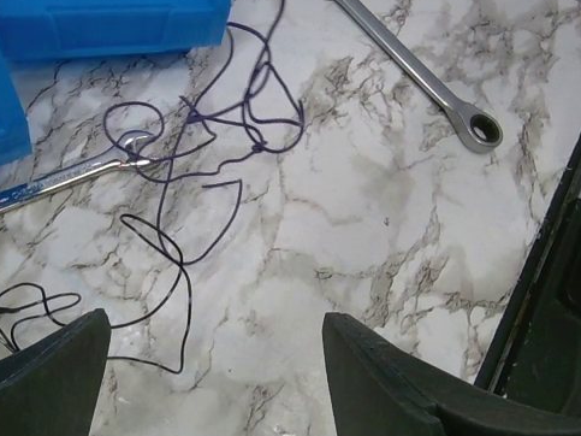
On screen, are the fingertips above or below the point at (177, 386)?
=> above
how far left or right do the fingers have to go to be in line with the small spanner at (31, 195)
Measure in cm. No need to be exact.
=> 12 centimeters to the left
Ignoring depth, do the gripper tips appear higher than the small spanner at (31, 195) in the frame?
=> no
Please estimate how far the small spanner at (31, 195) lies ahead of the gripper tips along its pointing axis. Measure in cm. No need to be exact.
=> roughly 13 centimeters
